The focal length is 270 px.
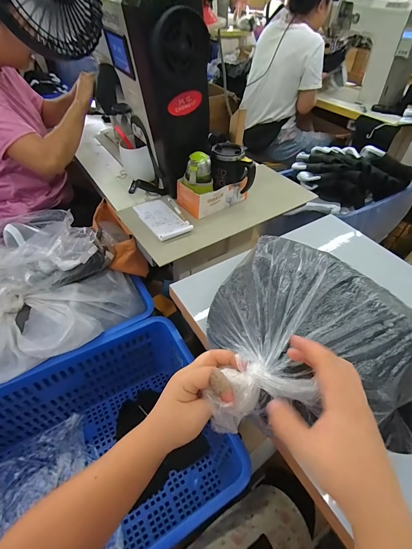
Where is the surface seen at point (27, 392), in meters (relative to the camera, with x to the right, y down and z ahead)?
(-0.406, 0.270, 0.622)

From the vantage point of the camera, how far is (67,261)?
64.2 centimetres

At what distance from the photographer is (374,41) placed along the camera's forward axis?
137.2 centimetres

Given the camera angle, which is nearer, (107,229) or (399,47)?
(107,229)

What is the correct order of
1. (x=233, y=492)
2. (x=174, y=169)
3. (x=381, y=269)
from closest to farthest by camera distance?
1. (x=233, y=492)
2. (x=381, y=269)
3. (x=174, y=169)

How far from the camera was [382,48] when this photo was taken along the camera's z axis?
1.359m

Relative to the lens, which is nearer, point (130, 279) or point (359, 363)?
point (359, 363)

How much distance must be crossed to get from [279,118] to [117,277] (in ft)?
4.269

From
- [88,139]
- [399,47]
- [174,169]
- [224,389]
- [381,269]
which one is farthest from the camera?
[399,47]

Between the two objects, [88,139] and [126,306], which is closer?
[126,306]

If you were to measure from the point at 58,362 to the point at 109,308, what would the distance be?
16.9cm

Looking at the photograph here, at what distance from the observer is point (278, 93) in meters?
1.428

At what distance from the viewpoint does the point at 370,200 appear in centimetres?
131.9

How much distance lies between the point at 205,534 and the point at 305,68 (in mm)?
1772

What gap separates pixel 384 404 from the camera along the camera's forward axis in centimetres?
31.9

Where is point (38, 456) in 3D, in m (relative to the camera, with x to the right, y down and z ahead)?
(-0.447, 0.487, 0.730)

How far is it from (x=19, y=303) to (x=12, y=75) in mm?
815

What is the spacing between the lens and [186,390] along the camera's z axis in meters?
0.298

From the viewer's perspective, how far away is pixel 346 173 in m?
1.018

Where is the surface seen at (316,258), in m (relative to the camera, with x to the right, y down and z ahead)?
(0.172, -0.025, 0.426)

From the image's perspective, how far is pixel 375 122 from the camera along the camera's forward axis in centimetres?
139.3

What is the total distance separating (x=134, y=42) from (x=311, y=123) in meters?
1.607

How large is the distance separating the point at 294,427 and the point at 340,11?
79.29 inches
